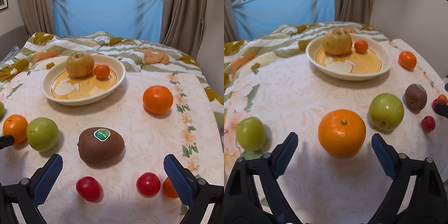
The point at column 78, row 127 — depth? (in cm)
20.7 cm
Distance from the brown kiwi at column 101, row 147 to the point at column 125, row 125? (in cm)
7.8 cm
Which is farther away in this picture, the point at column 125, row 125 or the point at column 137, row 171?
the point at column 125, row 125
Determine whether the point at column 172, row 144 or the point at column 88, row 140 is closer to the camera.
the point at column 88, row 140
